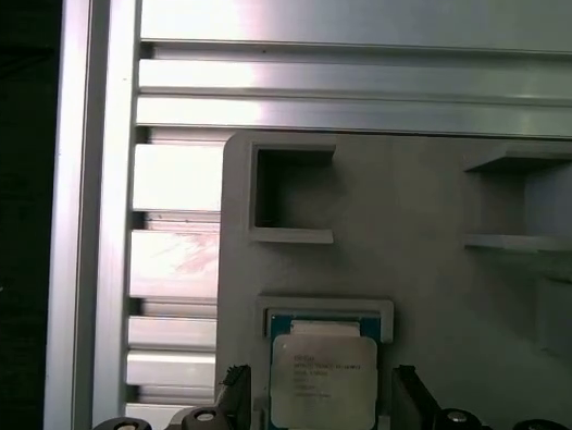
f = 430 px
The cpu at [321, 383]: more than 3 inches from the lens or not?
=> yes
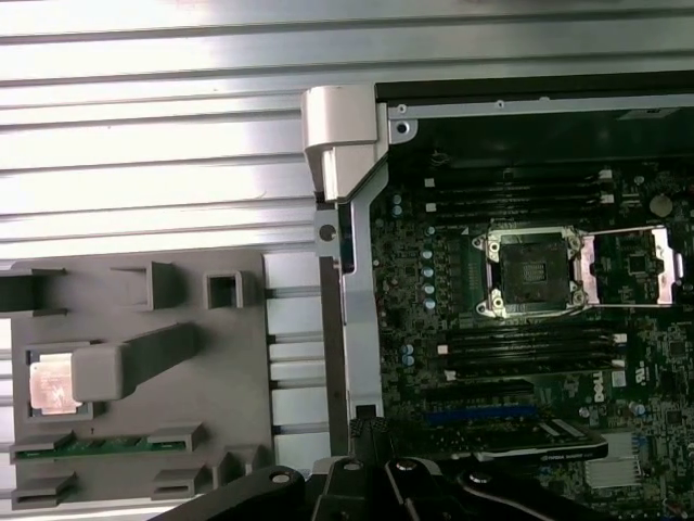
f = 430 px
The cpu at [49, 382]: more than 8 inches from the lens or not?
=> yes
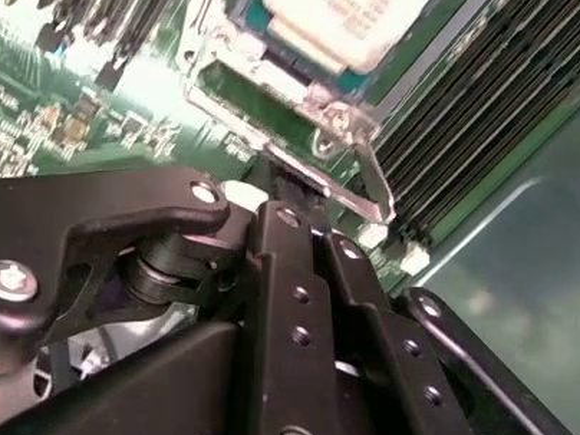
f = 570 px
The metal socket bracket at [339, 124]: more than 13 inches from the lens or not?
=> no
